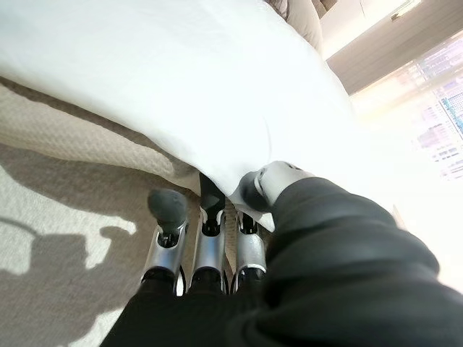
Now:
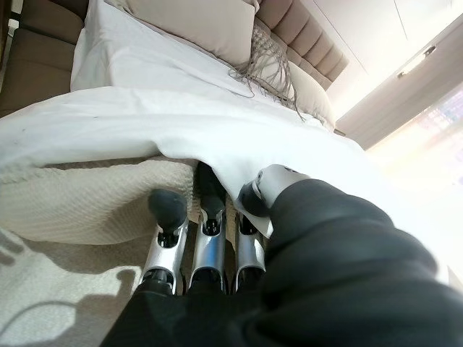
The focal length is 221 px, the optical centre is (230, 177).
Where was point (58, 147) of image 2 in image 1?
out of view
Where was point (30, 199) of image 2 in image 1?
out of view
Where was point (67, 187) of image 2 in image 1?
out of view
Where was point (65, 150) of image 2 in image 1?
out of view
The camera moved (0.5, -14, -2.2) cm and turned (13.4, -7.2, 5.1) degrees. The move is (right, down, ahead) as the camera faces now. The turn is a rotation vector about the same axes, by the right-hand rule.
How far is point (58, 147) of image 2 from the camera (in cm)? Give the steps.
Same point in image 1: out of view, so can't triangulate
Depth by eye ≈ 13.4 cm
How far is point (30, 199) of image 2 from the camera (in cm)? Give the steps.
Same point in image 1: out of view, so can't triangulate
Depth by eye ≈ 13.4 cm
